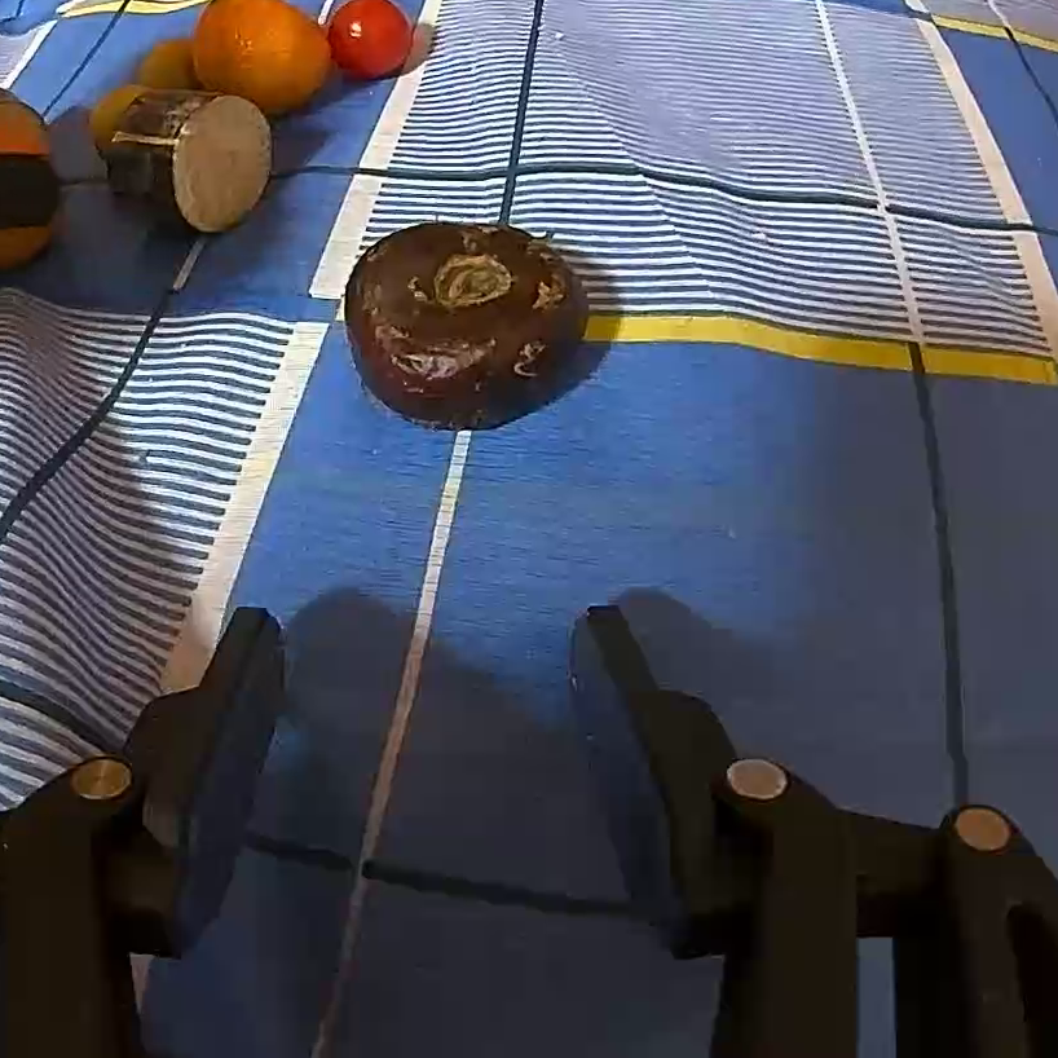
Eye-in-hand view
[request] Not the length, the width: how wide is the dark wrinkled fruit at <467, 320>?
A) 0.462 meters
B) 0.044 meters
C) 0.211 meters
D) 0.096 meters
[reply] B
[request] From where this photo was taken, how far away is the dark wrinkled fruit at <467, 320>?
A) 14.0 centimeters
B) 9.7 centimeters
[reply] A
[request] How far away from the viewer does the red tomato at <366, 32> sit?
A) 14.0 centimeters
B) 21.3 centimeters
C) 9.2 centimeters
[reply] B
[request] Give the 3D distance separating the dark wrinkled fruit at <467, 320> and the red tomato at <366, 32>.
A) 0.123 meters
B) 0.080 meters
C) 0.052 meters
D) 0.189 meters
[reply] A
